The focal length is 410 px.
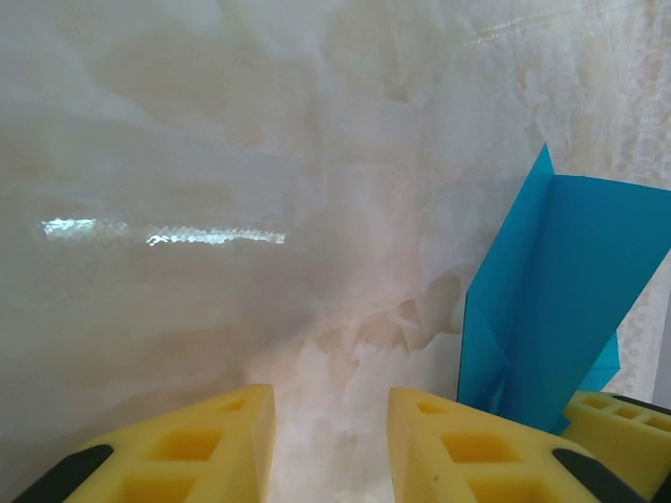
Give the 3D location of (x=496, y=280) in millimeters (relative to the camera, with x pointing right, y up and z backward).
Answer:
(75, -11, -183)

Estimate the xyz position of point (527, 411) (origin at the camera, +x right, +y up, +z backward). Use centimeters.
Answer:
(8.5, -6.7, -17.5)

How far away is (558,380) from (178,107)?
17.0cm

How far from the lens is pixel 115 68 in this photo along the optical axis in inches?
2.79

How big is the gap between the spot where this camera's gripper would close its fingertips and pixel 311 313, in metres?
0.03

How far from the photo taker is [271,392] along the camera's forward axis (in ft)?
0.29

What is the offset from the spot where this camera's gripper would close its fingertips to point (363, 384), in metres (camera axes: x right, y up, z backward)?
(0.010, -0.006, -0.036)

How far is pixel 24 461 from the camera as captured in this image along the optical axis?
0.07m

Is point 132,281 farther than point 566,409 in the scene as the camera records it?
No

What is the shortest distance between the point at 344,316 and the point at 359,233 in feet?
0.08

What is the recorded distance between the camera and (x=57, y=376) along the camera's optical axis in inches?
2.81

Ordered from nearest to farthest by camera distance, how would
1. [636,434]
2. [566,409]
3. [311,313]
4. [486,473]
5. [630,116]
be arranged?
[486,473] → [311,313] → [636,434] → [566,409] → [630,116]

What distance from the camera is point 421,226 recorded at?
0.458ft

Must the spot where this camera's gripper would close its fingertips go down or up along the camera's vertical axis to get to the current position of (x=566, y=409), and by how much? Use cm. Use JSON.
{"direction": "down", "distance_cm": 2.6}

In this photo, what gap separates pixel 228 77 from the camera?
3.36 inches

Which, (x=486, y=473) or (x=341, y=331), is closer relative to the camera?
(x=486, y=473)

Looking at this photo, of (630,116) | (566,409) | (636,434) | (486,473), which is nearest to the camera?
(486,473)

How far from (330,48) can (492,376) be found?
0.16 meters

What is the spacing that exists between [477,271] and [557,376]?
0.175 feet

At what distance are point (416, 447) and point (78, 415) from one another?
0.06 meters

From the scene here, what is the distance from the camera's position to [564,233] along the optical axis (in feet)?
0.62

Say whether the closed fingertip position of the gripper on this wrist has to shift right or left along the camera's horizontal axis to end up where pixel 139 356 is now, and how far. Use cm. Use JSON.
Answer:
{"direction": "left", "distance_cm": 3.8}

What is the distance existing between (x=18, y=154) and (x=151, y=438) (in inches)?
1.95

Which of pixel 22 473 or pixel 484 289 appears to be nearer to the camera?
pixel 22 473

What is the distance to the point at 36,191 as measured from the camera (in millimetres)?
66

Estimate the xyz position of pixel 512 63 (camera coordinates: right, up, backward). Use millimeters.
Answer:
(75, 79, -167)

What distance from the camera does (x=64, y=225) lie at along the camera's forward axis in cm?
6.9
